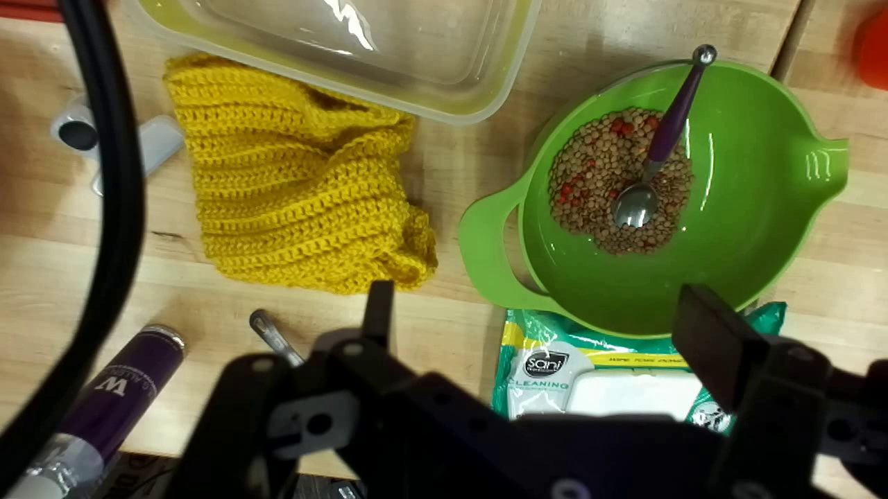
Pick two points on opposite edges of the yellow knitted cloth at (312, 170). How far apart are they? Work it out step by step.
True size ~ 15.6 cm
Edge pixels: (195, 191), (399, 155)
Size in pixels = sqrt((399 - 195)**2 + (191 - 155)**2) = 207 px
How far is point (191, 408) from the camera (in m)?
0.500
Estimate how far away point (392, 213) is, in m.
0.345
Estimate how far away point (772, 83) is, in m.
0.292
